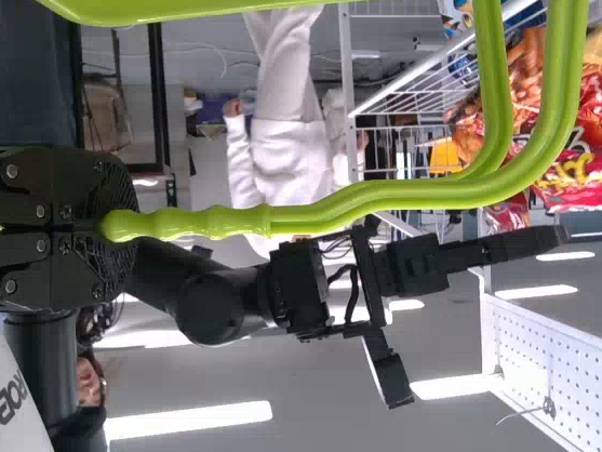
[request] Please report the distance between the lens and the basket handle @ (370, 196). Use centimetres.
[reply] 16.1 centimetres
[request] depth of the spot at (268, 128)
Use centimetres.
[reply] 159.1 centimetres
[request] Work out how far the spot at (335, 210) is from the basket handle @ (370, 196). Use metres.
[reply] 0.014 metres
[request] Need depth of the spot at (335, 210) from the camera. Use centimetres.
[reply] 16.2 centimetres
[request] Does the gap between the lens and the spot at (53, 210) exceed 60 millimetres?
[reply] yes
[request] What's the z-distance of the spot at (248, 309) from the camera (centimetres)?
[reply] 40.0 centimetres
